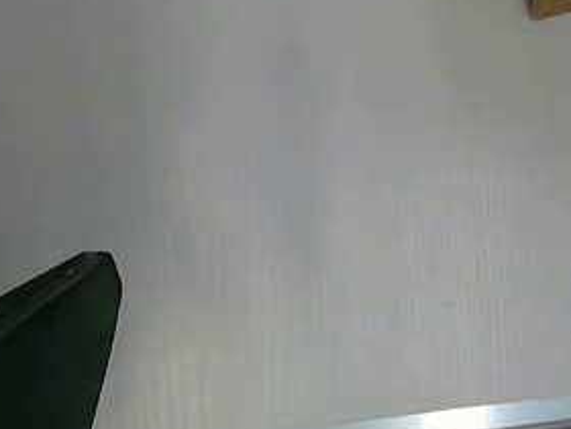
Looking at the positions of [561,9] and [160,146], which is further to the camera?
[561,9]

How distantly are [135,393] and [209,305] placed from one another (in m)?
0.050

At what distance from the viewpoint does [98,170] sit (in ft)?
1.181

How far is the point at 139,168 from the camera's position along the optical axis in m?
0.363

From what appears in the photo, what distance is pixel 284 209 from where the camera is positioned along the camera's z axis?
0.377 m

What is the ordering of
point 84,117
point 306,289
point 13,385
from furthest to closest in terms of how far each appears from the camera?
point 306,289
point 84,117
point 13,385

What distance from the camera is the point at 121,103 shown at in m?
0.360

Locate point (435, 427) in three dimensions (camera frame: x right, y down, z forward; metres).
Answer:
(0.074, 0.105, 0.396)

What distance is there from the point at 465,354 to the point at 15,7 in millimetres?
267

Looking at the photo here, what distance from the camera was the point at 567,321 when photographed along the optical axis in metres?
0.408

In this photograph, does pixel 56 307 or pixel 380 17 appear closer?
pixel 56 307

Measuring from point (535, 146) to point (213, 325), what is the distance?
18.5 centimetres

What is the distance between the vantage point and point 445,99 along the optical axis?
0.391 metres

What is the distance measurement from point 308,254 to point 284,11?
115 millimetres

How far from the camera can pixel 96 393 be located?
0.474 ft

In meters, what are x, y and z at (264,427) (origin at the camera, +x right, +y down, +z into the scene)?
(-0.010, 0.099, 0.379)

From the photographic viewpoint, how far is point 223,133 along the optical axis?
370 mm

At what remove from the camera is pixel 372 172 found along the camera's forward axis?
1.262 feet

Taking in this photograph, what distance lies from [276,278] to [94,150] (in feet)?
0.332

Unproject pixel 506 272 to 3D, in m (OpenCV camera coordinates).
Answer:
(0.112, 0.029, 0.401)

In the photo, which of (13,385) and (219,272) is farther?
(219,272)

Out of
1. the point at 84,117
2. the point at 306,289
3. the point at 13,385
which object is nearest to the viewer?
the point at 13,385

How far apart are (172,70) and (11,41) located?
70 millimetres
